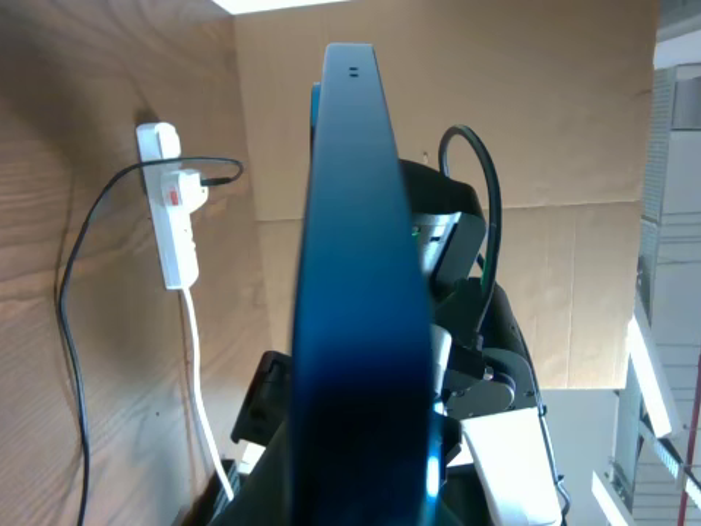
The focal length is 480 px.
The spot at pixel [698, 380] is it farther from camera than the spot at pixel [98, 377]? Yes
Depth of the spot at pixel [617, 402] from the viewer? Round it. Approximately 136 inches
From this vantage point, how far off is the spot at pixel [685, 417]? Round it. Approximately 118 inches
